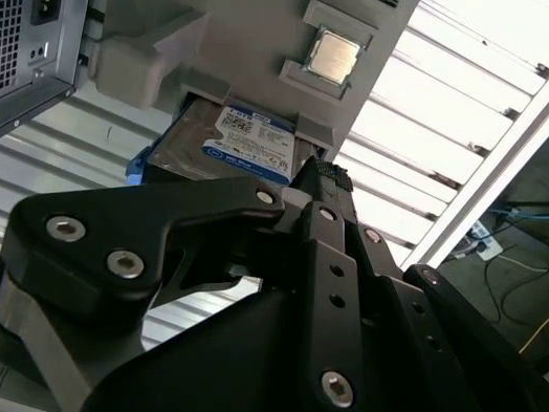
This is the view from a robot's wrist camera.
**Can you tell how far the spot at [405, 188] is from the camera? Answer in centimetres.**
39.6 cm.

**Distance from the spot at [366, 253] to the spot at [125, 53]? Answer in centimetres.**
16.2 cm.

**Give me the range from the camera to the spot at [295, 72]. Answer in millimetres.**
332 mm.

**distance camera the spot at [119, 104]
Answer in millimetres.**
377 mm.

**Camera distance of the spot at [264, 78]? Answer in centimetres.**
34.4 cm.

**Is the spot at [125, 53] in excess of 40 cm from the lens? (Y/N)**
N.

